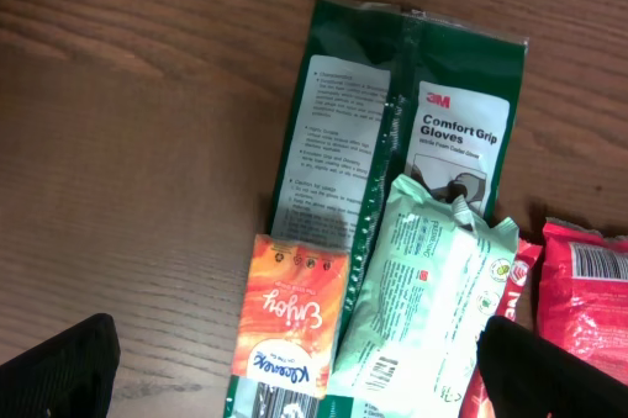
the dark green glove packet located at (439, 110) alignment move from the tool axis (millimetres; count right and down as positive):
+89, -12
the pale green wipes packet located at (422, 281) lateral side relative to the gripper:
right
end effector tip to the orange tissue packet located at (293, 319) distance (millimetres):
110
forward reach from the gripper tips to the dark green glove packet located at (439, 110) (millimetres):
173
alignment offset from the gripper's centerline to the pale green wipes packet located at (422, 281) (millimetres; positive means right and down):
+68, +63
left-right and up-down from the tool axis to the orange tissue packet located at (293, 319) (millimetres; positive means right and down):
-1, +72
